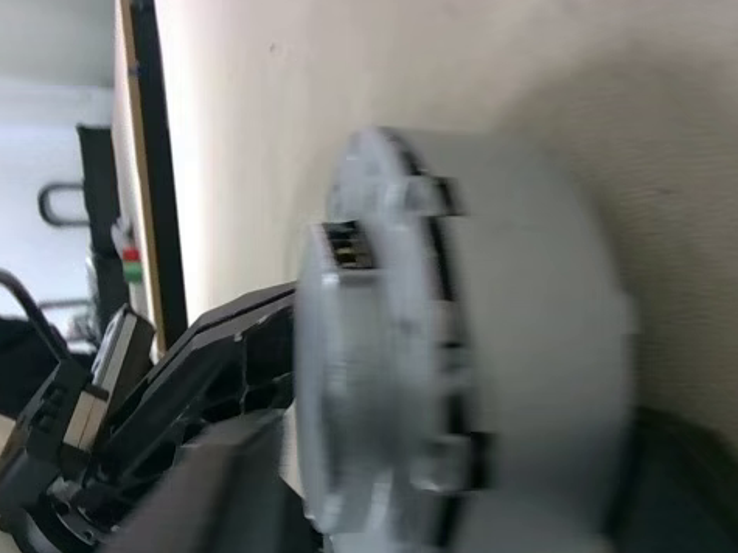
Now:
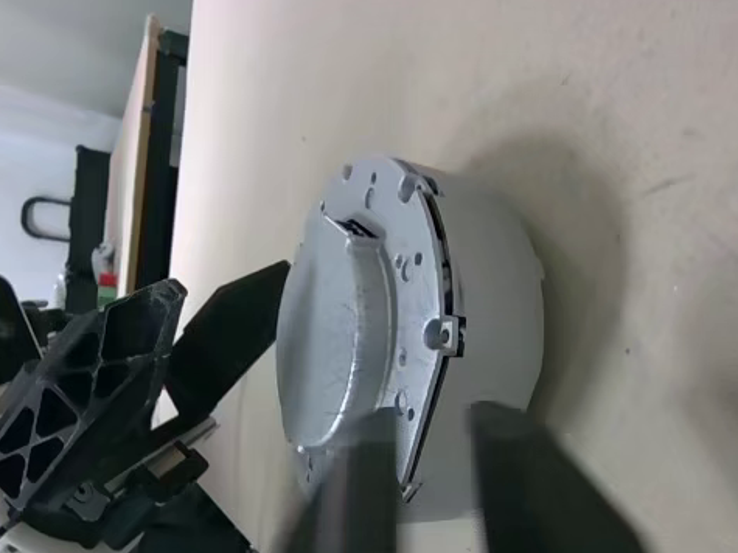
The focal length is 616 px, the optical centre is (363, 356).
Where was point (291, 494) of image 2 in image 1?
hidden
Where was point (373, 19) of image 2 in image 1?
out of view
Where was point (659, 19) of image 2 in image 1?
out of view
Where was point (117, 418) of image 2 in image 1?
moved
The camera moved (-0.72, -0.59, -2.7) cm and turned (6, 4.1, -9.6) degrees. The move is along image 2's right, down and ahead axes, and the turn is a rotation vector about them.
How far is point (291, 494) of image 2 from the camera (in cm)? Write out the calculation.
In image 1: hidden, so can't triangulate
Depth: about 26.3 cm
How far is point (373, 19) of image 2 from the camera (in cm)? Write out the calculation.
In image 1: out of view, so can't triangulate
Depth: about 24.4 cm
